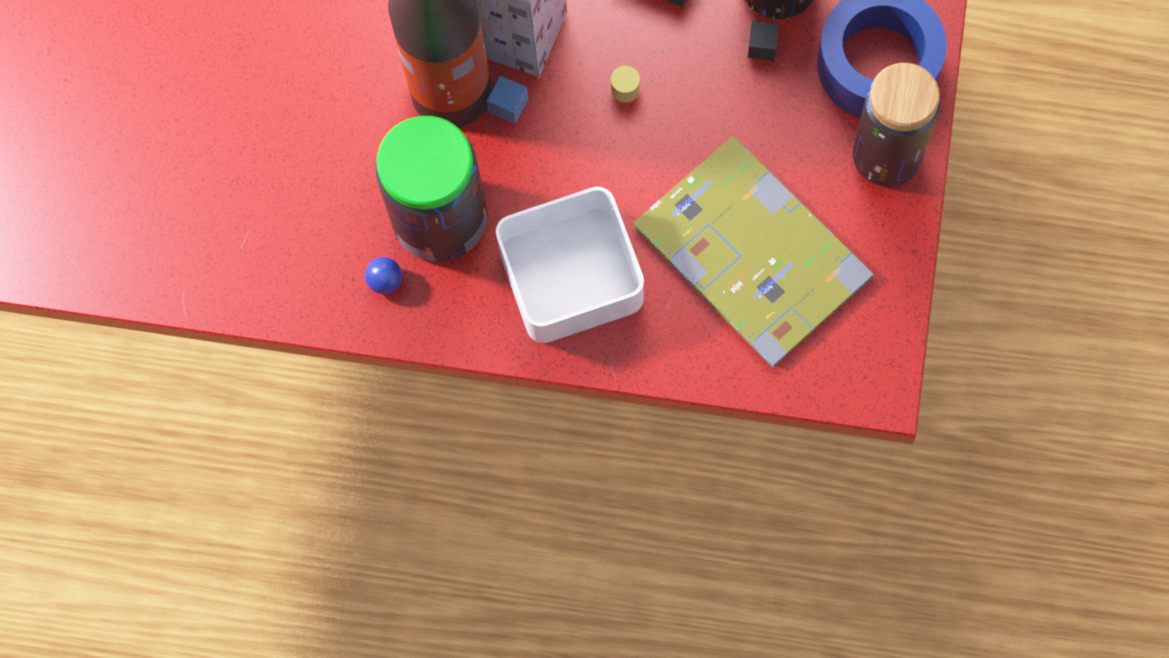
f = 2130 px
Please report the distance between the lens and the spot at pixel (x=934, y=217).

1.95m

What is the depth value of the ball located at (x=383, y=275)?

1.92m

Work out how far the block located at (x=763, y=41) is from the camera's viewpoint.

1.98m

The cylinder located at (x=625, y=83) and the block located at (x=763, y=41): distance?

0.13m

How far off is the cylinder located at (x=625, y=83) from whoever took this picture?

1.97m

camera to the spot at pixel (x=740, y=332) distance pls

1.92m

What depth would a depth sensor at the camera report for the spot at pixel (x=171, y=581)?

2.65m

